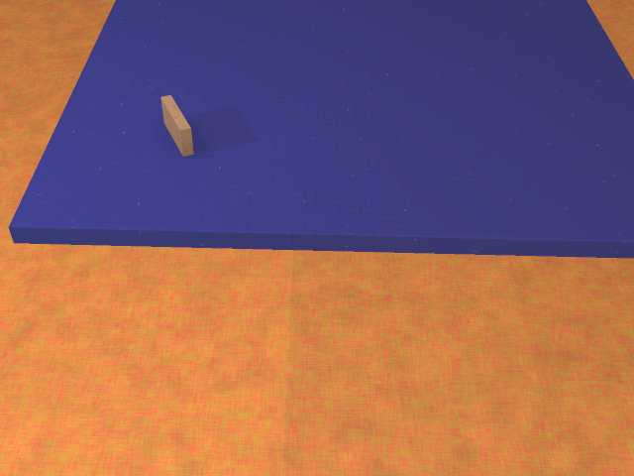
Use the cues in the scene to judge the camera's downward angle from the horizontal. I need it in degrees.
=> 42 deg
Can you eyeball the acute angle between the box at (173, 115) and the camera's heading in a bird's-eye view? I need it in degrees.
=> 27 deg
